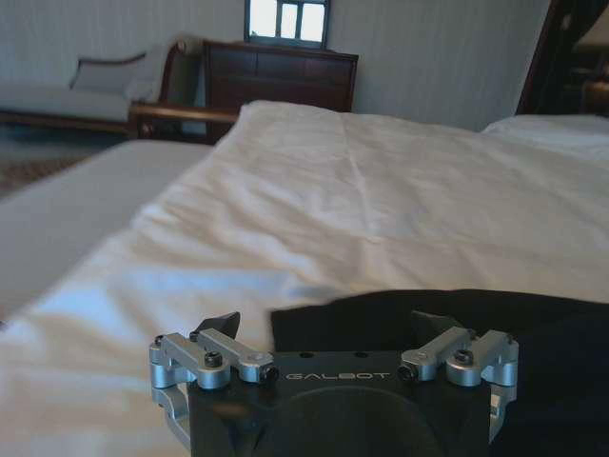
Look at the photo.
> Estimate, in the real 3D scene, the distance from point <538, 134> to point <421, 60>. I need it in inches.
87.3
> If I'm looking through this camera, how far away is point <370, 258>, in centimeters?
37.6
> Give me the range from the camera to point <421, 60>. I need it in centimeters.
323.9
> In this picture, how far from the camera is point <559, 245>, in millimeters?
481
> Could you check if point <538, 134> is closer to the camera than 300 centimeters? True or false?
True.
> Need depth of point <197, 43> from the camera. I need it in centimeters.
268.7
